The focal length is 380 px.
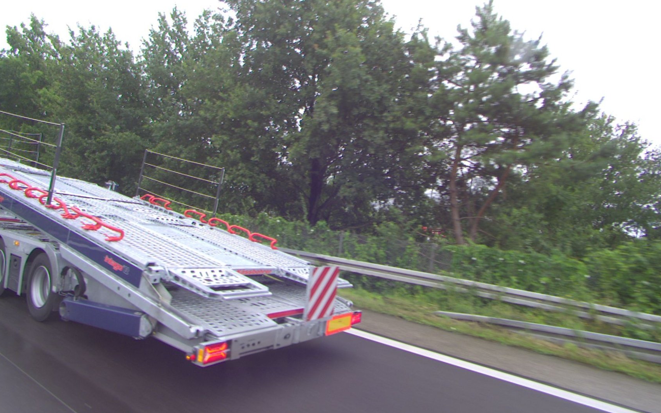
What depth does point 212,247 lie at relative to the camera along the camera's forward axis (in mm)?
4602

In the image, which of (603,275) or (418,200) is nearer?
(603,275)

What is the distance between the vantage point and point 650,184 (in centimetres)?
2337

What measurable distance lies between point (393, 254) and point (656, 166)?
23006 millimetres

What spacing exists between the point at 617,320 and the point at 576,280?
1181mm

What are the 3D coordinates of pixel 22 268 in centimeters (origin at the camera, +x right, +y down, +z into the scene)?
(-391, 76, 487)

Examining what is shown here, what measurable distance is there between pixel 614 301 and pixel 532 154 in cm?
367

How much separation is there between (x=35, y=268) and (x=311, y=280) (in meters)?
3.28

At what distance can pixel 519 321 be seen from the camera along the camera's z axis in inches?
278

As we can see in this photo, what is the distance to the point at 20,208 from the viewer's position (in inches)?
192

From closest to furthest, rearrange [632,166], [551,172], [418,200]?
[551,172] → [418,200] → [632,166]

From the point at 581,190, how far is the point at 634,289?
10662mm

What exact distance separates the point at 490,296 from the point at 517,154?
3.61 meters

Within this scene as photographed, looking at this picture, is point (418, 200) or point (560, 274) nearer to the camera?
point (560, 274)

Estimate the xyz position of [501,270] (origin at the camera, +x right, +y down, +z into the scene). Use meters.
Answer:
(4.06, 1.45, 9.01)

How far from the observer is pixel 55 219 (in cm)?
433

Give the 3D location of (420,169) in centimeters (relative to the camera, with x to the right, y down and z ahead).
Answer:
(328, -129, 1409)

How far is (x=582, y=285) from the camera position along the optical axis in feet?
26.1

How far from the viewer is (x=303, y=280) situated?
3961 millimetres

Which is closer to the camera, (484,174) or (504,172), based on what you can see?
(504,172)

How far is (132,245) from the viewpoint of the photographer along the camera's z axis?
350cm

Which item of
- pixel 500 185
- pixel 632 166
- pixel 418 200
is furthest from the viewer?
pixel 632 166

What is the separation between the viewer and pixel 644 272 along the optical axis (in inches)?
308
